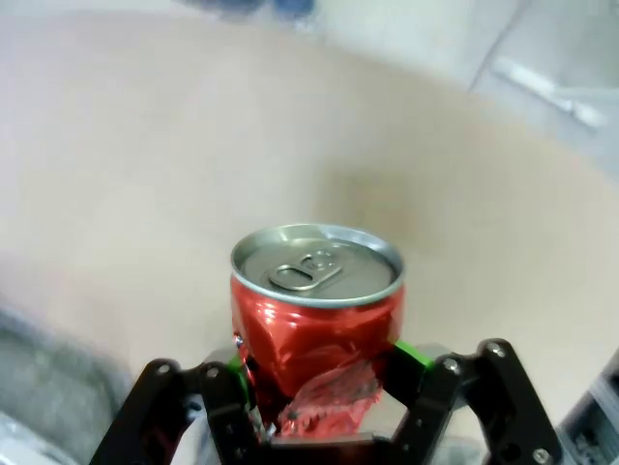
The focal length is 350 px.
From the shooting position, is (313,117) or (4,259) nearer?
(313,117)

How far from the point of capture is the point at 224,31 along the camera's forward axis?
178 millimetres

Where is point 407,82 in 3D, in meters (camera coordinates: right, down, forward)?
(0.056, -0.090, 0.184)

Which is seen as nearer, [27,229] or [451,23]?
[451,23]

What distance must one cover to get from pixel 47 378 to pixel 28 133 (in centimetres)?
20.2

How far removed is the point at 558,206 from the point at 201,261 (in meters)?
0.250

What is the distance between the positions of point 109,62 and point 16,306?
267mm

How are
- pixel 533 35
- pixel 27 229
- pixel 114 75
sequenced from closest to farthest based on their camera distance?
1. pixel 533 35
2. pixel 114 75
3. pixel 27 229

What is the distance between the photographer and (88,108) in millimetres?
197

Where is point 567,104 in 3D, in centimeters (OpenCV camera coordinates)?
(16.9, -8.9, 17.7)

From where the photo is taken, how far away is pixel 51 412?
200 millimetres

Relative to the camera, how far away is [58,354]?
0.839ft

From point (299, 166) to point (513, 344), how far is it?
21.6 centimetres

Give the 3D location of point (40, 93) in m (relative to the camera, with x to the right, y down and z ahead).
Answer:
(-0.202, -0.110, 0.194)

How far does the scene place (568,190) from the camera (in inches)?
7.77

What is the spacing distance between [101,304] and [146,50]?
0.657 feet

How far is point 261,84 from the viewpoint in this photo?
0.189 metres

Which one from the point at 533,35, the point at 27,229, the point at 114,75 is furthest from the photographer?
the point at 27,229

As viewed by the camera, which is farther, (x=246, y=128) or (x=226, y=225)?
(x=226, y=225)

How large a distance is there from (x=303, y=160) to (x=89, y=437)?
26.3 centimetres

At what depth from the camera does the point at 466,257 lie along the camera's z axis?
0.723 feet

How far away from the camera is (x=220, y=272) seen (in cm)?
23.6

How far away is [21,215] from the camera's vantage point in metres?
0.232
